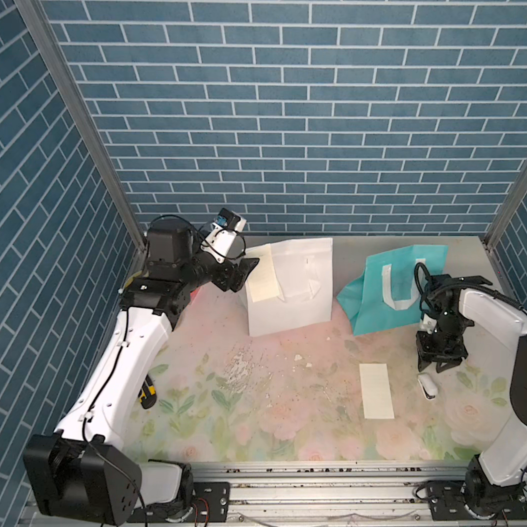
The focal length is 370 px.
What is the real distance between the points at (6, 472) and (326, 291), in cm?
75.4
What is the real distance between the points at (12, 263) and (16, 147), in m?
0.23
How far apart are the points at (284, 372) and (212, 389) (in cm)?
18.3
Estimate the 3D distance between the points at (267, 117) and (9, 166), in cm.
56.4
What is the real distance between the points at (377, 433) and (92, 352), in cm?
77.3
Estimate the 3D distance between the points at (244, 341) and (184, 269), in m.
0.42
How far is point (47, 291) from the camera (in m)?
0.81
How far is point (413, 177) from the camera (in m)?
1.08
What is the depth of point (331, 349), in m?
0.99
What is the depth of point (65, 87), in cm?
85.4
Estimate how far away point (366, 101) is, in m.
0.91
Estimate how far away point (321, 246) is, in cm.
91.6
